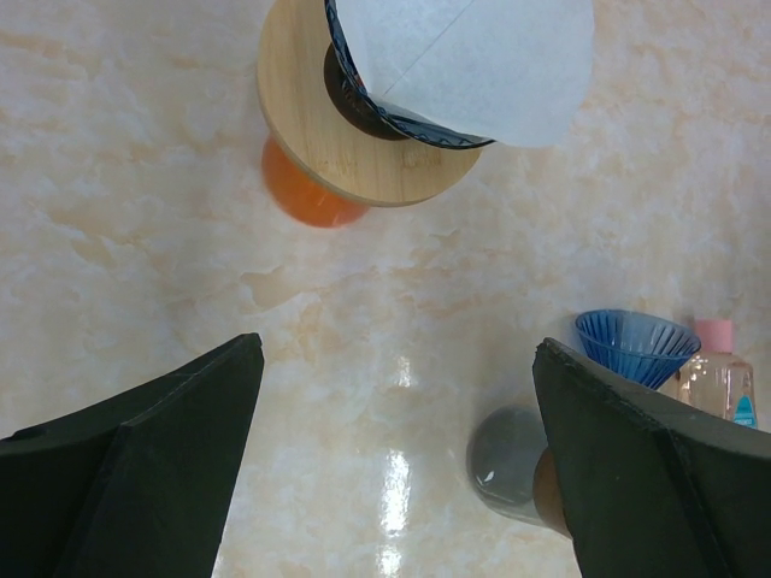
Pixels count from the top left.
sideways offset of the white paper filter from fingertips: right by 0.03m
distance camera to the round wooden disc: 0.22m
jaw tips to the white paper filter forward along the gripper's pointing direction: 0.07m
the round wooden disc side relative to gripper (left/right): left
